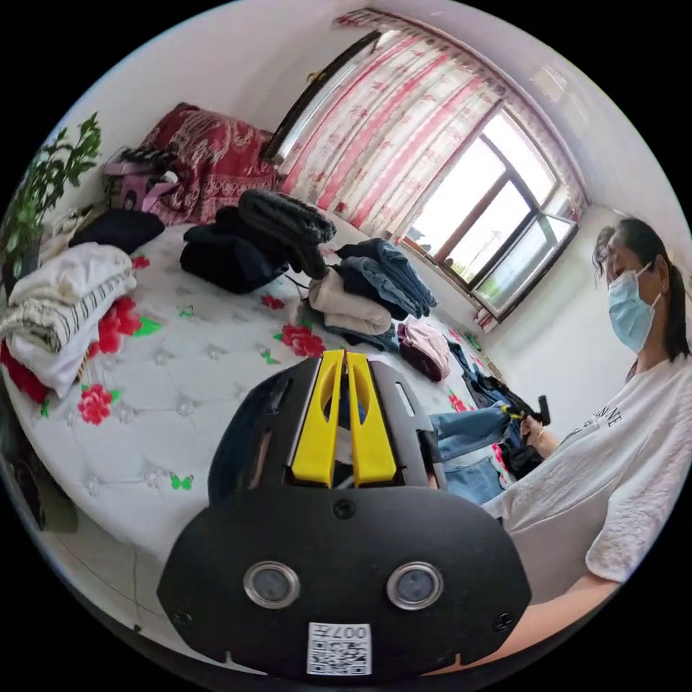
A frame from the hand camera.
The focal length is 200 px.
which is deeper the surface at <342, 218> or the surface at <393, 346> surface at <342, 218>
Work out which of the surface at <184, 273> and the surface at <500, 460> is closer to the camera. surface at <184, 273>
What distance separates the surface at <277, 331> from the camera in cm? 53.5
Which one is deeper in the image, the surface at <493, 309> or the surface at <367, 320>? surface at <493, 309>
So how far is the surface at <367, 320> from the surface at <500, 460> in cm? 91.5
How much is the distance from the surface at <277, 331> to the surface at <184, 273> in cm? 35.1
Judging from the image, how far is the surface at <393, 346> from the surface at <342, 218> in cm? 123.2
